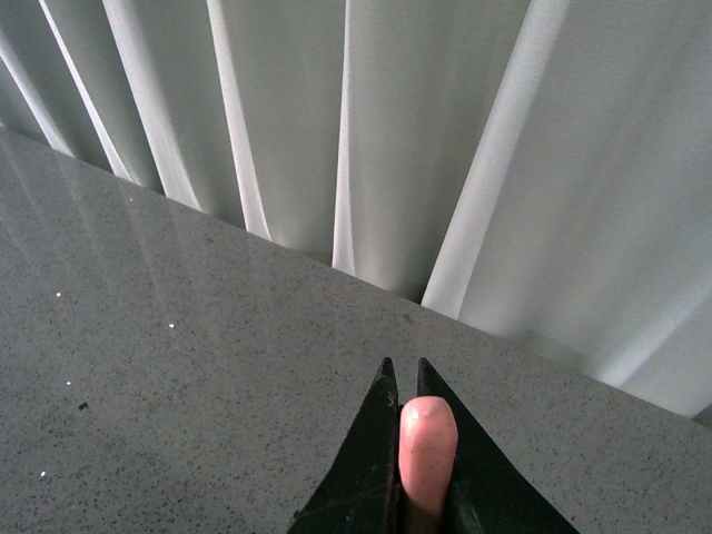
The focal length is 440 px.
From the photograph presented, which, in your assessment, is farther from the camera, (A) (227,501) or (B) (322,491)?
(A) (227,501)

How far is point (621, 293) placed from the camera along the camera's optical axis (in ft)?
1.372

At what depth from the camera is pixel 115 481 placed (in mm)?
358

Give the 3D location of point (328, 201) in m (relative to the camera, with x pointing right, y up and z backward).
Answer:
(-0.033, 0.083, -0.521)

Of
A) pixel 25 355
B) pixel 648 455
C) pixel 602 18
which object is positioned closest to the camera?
pixel 602 18

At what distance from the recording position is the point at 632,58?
10.91 inches

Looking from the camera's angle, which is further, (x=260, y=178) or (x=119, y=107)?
(x=119, y=107)

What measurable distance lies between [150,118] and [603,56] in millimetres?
493

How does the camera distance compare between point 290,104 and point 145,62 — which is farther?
point 145,62

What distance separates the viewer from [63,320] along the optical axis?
0.472 m

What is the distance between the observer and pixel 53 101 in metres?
0.661

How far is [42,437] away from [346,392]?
10.61 inches

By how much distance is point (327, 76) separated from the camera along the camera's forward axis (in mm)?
419

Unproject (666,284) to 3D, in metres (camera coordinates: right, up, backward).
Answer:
(0.264, -0.010, -0.374)

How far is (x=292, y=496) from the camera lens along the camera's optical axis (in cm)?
35.7

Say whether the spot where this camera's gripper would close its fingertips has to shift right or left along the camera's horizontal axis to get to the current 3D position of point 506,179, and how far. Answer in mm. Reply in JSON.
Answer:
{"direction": "right", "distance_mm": 111}

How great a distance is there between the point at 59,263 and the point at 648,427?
2.192ft

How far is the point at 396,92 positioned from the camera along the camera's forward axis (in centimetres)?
37.2

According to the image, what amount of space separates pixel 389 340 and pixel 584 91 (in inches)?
11.49

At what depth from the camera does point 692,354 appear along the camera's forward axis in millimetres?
378

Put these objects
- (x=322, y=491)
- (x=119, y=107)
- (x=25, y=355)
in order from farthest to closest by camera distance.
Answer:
(x=119, y=107)
(x=25, y=355)
(x=322, y=491)

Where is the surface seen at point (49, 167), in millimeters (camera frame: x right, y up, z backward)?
(-479, 165, -683)

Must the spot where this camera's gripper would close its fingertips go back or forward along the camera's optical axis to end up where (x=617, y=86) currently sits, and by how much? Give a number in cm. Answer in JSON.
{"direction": "forward", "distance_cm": 18.9}

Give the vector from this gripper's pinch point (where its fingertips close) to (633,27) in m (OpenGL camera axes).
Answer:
(0.159, 0.171, -0.164)

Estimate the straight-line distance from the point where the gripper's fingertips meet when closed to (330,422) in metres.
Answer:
0.328

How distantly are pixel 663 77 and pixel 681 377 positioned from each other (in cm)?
26.8

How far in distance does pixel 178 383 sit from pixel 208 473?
97 mm
